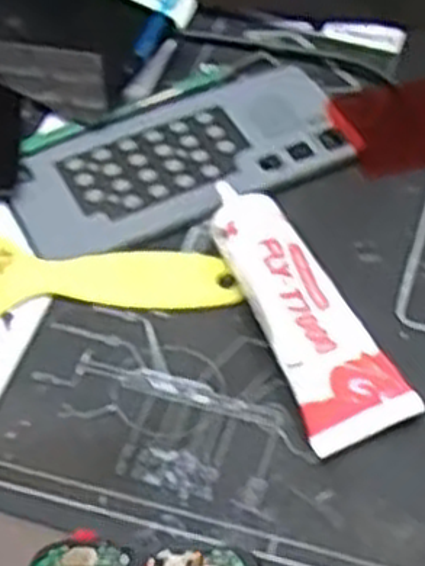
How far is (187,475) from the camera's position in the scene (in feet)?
1.232

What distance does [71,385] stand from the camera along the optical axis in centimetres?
40.1

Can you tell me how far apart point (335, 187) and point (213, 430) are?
0.457 ft

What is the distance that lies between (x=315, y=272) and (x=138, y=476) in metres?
0.111

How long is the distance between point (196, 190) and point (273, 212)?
0.166ft

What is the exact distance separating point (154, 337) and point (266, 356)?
0.047 metres

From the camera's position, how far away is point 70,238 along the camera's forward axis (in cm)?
44.4

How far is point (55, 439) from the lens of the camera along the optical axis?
0.386m

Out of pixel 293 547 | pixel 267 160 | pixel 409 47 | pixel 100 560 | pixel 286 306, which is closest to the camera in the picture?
pixel 100 560

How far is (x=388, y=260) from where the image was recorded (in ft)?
1.429

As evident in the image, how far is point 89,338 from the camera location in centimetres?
41.4

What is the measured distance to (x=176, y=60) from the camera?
51.4cm

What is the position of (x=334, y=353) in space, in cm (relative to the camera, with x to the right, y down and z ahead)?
(4.7, 2.7, 38.5)

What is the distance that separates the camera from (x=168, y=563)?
0.957 ft

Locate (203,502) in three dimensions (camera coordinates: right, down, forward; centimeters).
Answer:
(-0.3, 8.2, 36.9)

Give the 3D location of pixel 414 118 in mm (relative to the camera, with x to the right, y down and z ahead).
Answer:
(97, -79, 483)

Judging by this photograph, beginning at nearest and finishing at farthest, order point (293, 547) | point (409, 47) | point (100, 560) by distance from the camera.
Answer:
1. point (100, 560)
2. point (293, 547)
3. point (409, 47)

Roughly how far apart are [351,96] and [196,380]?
17.9 centimetres

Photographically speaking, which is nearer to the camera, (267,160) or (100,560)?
(100,560)

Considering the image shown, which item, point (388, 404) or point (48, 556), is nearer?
point (48, 556)

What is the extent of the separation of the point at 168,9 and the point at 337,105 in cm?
9.6

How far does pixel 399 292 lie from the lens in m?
0.424

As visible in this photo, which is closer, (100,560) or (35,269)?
(100,560)
